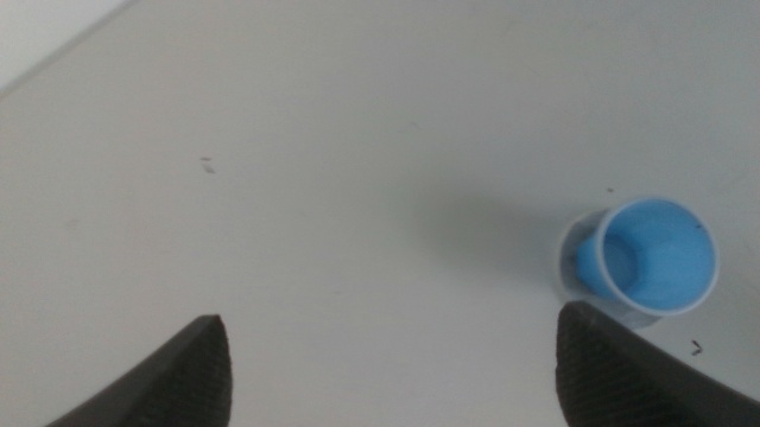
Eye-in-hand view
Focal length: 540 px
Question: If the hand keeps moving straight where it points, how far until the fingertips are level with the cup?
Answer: Around 25.5 cm.

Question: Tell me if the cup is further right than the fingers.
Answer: Yes.

